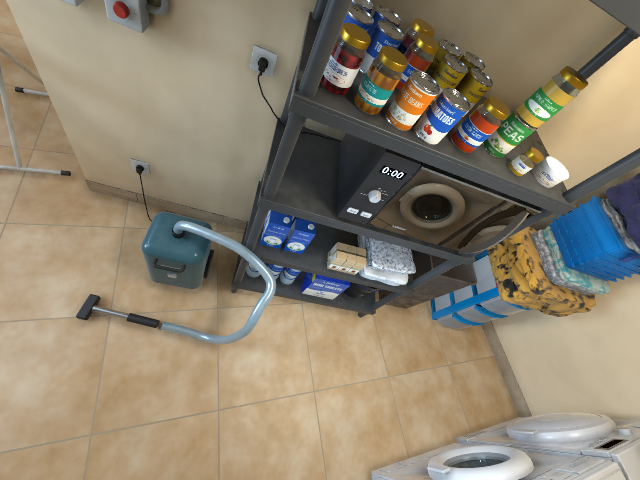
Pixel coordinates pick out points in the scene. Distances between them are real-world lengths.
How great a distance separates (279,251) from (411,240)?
58.4 centimetres

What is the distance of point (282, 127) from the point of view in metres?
1.14

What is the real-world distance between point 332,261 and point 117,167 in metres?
1.24

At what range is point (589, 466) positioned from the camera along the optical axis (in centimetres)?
106.4

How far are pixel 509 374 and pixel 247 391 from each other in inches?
73.26

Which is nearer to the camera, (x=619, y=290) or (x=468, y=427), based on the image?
(x=619, y=290)

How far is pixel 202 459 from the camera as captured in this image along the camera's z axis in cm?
130.0

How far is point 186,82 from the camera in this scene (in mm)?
1103

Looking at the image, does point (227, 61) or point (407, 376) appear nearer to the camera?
point (227, 61)

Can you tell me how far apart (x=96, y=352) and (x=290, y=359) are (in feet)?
3.08

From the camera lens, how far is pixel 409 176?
0.82 metres

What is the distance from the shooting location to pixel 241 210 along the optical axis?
1.77m

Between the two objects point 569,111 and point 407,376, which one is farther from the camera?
point 407,376

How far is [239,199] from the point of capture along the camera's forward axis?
168.1 centimetres

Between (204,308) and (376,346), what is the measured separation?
109.6 centimetres

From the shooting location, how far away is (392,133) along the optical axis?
69.6 centimetres

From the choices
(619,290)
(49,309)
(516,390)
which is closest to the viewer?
(49,309)

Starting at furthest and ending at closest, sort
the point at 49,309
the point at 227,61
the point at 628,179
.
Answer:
1. the point at 49,309
2. the point at 628,179
3. the point at 227,61

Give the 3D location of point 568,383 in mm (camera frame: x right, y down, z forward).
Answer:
(1528, 882, 1770)

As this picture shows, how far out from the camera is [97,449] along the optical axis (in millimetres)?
1195

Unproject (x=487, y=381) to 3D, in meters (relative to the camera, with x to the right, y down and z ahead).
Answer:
(1.203, 1.016, 2.068)

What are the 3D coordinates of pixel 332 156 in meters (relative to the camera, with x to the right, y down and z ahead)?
(0.051, -0.338, 1.167)

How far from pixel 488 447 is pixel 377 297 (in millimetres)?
984
